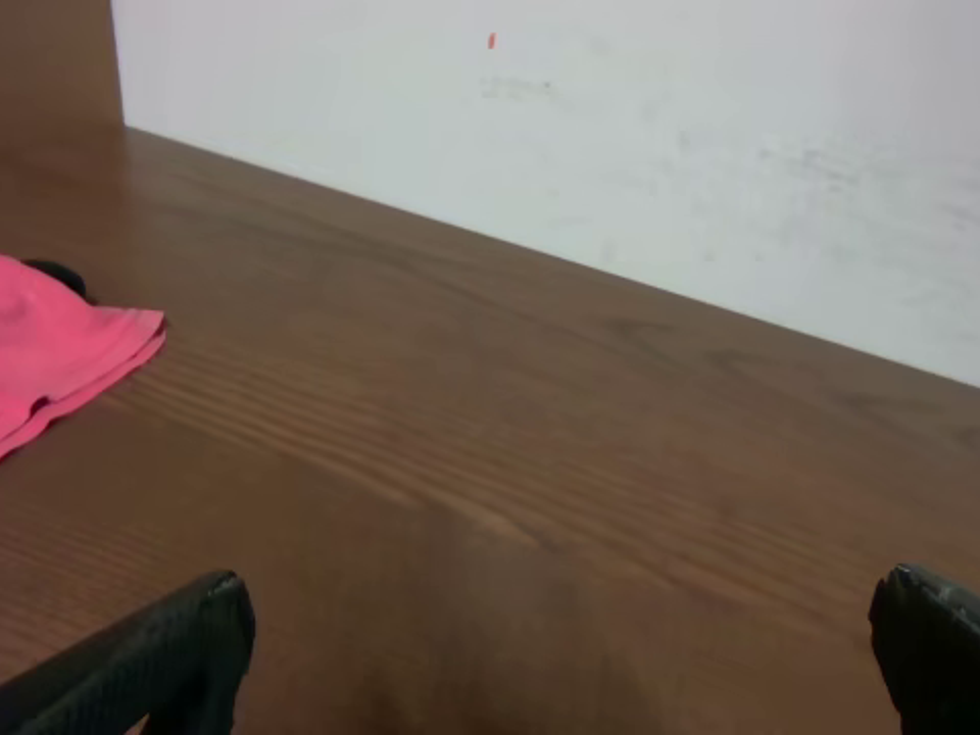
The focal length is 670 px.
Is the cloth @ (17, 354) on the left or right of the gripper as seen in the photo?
Going by the photo, left.
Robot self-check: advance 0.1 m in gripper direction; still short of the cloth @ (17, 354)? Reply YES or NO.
YES
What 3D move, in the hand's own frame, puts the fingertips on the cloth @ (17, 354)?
Move the gripper 0.286 m left, 0.072 m down and 0.240 m forward.
